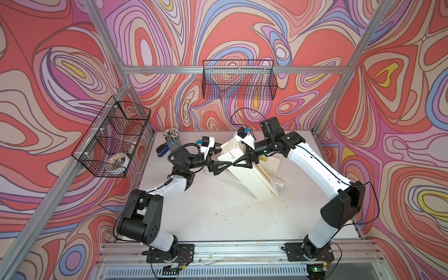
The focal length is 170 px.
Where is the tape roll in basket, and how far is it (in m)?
(121, 159), 0.743 m
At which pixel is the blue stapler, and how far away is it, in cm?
(161, 149), 106.6 cm
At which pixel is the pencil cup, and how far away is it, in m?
(171, 136), 0.950 m
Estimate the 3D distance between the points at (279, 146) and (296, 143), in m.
0.052
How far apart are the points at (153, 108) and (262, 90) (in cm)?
70.2
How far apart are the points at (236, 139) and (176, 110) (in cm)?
64.6
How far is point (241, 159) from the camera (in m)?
0.657
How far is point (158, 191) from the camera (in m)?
0.509
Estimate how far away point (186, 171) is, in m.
0.670
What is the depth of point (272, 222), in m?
0.840
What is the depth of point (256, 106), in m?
1.124
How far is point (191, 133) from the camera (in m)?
1.265
